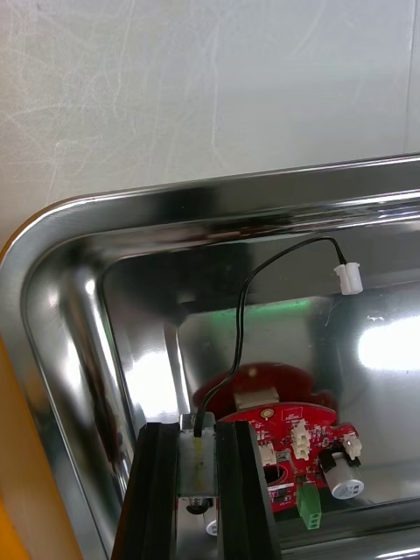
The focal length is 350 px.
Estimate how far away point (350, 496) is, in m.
0.162
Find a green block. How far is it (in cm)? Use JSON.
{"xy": [308, 507], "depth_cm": 17.5}
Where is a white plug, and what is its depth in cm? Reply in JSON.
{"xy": [348, 277], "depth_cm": 14.1}
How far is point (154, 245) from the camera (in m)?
0.137
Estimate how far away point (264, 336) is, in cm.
15.7
